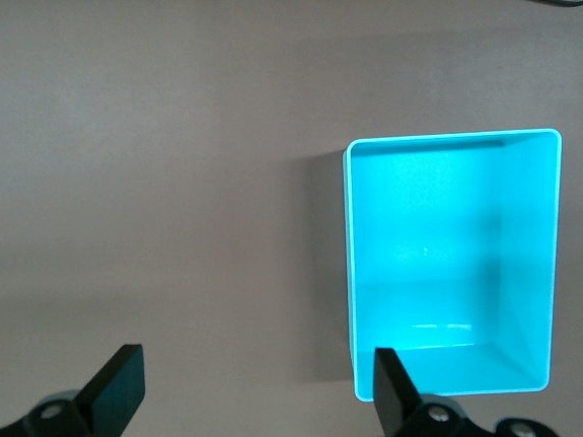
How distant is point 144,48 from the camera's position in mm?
490

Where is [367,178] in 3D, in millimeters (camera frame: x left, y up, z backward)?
(-101, 52, -521)

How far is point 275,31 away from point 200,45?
0.096 meters

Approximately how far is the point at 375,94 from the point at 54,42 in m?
0.416

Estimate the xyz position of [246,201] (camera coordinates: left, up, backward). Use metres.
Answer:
(0.059, 0.023, -0.521)

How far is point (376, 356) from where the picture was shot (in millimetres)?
141

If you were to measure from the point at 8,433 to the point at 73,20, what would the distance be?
0.528 m

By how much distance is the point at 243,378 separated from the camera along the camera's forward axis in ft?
1.851

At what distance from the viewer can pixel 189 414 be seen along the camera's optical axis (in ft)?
1.880

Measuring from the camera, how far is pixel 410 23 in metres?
0.490

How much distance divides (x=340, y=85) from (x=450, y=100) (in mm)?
146

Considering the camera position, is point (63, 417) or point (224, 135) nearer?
point (63, 417)

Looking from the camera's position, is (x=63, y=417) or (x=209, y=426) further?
(x=209, y=426)

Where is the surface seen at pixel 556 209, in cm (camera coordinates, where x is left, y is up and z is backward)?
(-29.6, 1.0, -43.7)

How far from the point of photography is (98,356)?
55.4 cm

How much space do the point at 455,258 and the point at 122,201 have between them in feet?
1.515

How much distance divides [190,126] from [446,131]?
1.098 ft

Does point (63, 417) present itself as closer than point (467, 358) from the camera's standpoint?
Yes

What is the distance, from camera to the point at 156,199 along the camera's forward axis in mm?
519

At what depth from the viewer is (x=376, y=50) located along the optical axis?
49.5 cm

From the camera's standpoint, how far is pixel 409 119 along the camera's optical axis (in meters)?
0.511
